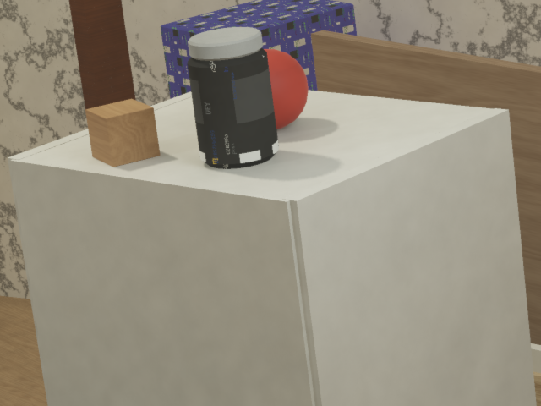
- Does the block @ (122, 132) lie beyond 1 m of the camera? Reply YES or NO.
- YES.
- What depth would a depth sensor at the camera report for the jar @ (232, 98), in m?
- Around 1.9 m.
- hey which is further back, the surface at (409, 327) or the surface at (536, 373)
- The surface at (536, 373), it's more distant.
- Tell me which of the surface at (277, 2) and the surface at (457, 270) sits nearer to the lens.
- The surface at (457, 270).
- Quick check: how far is the block @ (122, 132) from the surface at (457, 270), in m?
- Approximately 0.3 m.
- How far away from the viewer does the surface at (199, 103) sit, in m?
- 1.9 m from the camera.
- Now determine: the surface at (514, 128) or the surface at (191, 112), which is farther from the camera?
- The surface at (514, 128) is farther.
